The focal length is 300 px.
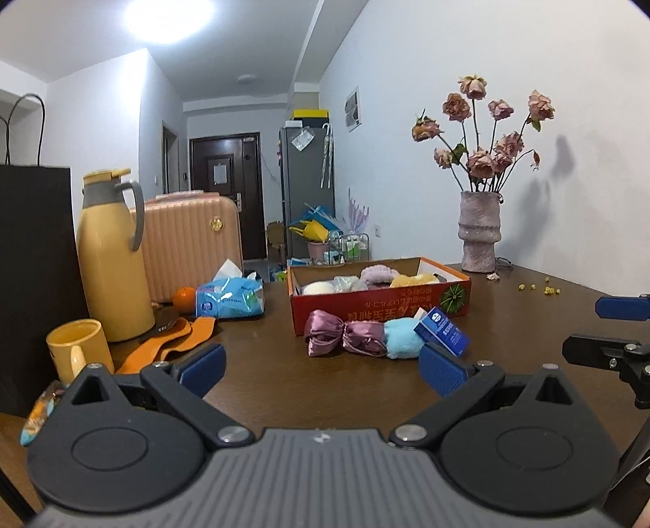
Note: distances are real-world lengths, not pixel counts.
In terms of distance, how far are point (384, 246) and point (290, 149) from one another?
1.686 m

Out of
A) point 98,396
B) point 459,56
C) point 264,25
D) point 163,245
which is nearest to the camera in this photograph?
point 98,396

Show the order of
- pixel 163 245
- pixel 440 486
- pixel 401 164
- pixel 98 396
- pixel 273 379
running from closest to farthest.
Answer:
1. pixel 440 486
2. pixel 98 396
3. pixel 273 379
4. pixel 163 245
5. pixel 401 164

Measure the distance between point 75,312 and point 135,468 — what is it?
51.7cm

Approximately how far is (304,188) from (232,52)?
5.985 feet

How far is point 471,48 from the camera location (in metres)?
0.862

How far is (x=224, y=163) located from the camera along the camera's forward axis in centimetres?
451.4

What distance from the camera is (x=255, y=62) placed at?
2.942 m

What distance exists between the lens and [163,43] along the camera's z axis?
2.051m

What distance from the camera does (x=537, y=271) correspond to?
0.779m

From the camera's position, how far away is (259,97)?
13.617 ft

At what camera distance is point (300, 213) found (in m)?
3.233

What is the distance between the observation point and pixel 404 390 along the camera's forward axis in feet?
1.067

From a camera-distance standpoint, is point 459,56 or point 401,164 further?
point 401,164

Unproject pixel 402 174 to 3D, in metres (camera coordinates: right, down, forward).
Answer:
(0.466, -0.578, 1.697)

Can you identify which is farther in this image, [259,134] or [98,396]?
[259,134]

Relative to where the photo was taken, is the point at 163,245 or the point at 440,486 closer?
the point at 440,486

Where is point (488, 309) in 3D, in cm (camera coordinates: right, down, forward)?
(33.1, 7.6, 54.4)

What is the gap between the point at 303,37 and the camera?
244.3 cm

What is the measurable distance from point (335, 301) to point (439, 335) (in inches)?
6.90

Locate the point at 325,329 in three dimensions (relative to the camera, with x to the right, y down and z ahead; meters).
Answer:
(0.002, 0.080, 0.413)

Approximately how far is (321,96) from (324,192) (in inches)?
52.13

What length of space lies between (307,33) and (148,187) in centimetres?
223.8
